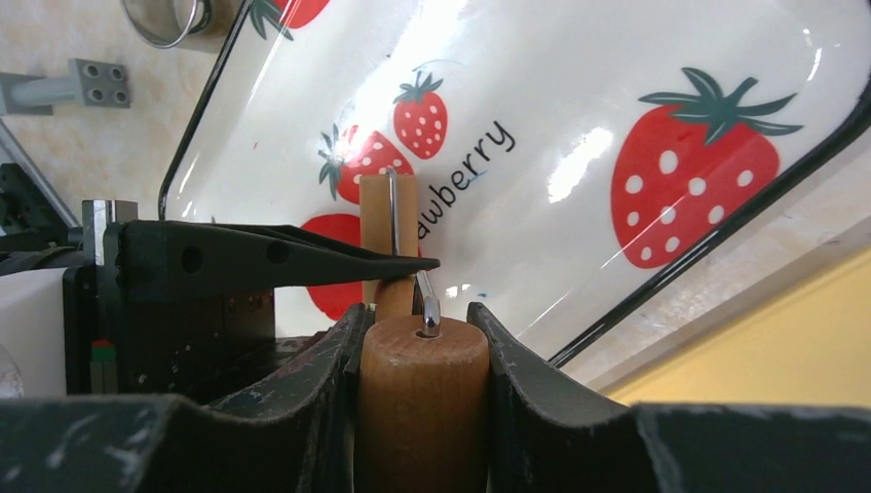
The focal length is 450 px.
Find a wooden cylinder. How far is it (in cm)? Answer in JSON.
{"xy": [421, 397], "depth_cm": 9.2}
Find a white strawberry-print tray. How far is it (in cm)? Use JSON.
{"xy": [600, 125], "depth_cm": 20.3}
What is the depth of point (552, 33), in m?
0.203
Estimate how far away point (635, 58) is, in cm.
19.1
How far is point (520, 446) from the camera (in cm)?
7.0
